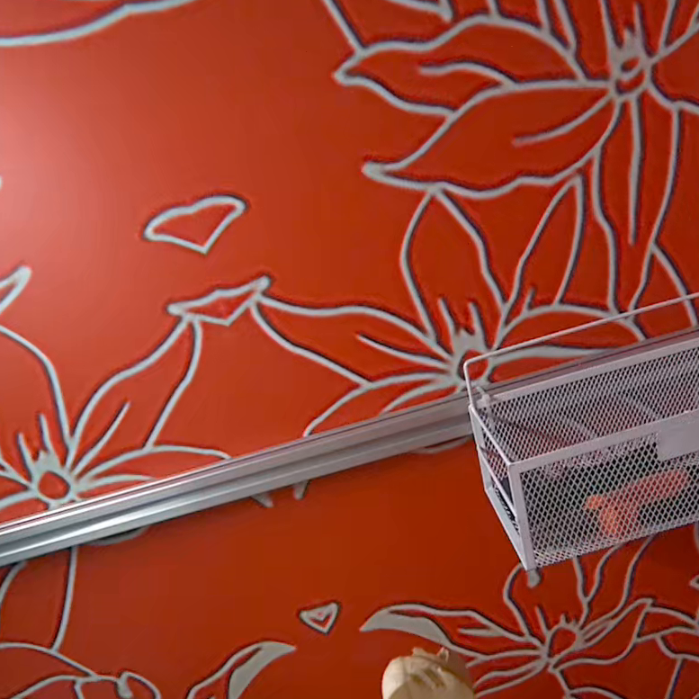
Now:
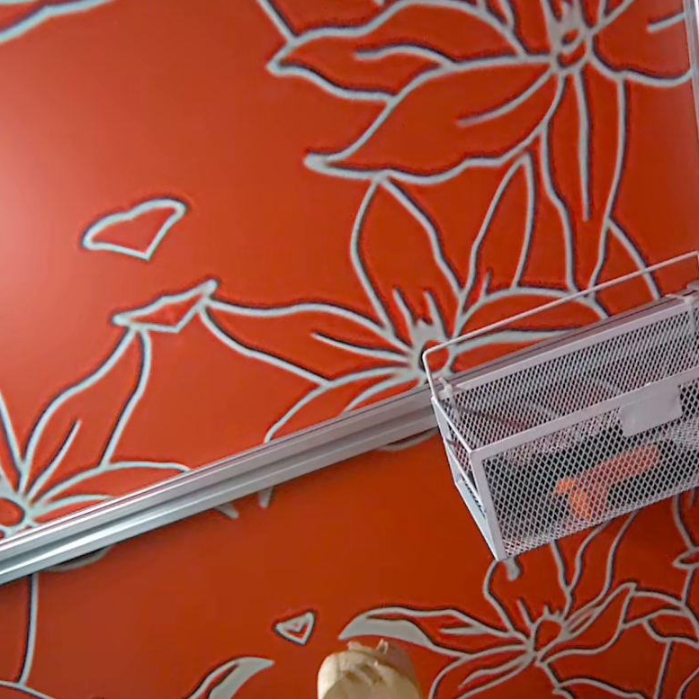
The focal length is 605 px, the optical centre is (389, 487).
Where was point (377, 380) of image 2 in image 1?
[416, 385]
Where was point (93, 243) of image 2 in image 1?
[153, 234]
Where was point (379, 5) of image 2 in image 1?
[446, 22]
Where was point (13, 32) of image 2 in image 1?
[92, 27]
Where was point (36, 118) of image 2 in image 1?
[109, 110]
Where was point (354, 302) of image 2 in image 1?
[400, 308]
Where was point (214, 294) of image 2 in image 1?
[266, 291]
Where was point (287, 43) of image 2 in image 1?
[354, 54]
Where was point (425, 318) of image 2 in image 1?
[467, 328]
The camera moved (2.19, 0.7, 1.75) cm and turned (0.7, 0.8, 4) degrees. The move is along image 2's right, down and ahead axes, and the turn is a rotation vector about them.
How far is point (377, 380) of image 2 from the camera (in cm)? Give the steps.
In image 1: (416, 385)
Lens distortion: small, but non-square pixels can throw off triangulation
Depth ≈ 54.4 cm
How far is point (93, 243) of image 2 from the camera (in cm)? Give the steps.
In image 1: (153, 234)
Lens distortion: small, but non-square pixels can throw off triangulation
Depth ≈ 48.5 cm
